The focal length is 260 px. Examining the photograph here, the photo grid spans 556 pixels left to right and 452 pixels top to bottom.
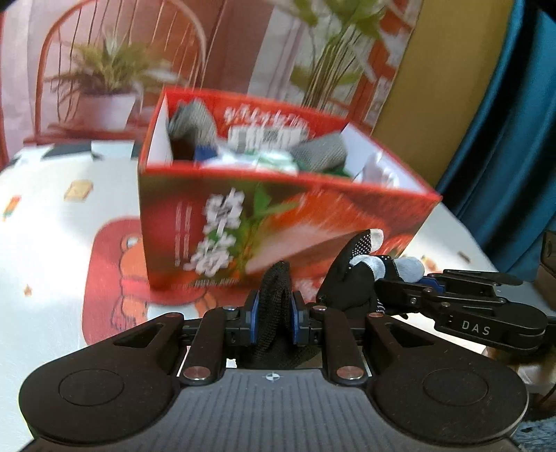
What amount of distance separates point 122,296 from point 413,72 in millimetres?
835

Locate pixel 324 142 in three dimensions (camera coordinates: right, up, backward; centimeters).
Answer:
(7.7, 13.6, -37.0)

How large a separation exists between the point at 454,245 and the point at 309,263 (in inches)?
15.31

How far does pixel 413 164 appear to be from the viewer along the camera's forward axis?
0.74m

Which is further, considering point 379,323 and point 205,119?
point 205,119

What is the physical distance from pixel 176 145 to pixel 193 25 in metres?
0.33

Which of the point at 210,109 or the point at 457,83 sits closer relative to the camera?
the point at 210,109

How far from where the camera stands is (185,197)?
166mm

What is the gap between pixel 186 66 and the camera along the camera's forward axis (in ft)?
1.45

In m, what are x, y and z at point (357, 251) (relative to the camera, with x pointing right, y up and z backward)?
(0.074, -0.016, -0.220)

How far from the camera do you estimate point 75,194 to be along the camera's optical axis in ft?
0.90

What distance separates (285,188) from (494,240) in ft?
2.11

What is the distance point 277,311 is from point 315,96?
0.59 meters

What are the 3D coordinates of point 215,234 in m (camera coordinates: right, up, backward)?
(-0.045, -0.001, -0.197)

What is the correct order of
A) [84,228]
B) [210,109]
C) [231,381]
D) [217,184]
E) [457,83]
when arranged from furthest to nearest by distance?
[457,83] > [210,109] > [84,228] > [217,184] > [231,381]

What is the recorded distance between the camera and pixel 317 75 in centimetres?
53.9

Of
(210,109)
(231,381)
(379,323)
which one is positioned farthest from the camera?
(210,109)

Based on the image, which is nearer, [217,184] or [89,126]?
[217,184]

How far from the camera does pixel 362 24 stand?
0.46m

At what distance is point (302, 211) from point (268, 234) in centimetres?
3.3

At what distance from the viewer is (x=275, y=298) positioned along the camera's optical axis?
13.4 centimetres

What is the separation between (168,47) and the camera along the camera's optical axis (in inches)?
15.69

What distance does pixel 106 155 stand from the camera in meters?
0.36
